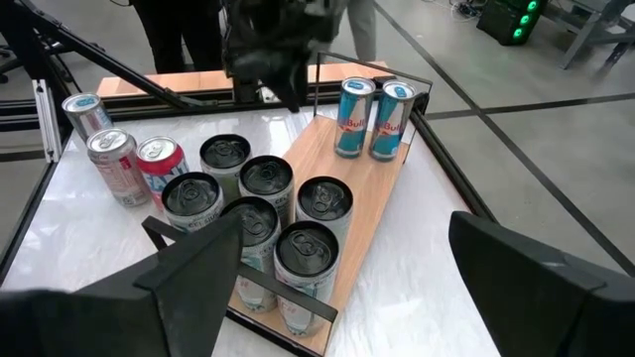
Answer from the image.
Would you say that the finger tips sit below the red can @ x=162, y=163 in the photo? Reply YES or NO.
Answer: YES
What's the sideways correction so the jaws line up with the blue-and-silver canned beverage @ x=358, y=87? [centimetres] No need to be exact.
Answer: right 5 cm
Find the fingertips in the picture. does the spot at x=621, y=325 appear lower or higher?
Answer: lower
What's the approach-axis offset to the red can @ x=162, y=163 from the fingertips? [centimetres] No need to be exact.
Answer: 32 cm
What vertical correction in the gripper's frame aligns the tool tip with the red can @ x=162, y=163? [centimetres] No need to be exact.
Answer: down 8 cm
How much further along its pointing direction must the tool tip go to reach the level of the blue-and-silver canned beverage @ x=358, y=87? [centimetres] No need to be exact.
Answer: 43 cm
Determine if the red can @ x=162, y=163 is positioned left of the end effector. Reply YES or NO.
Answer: YES
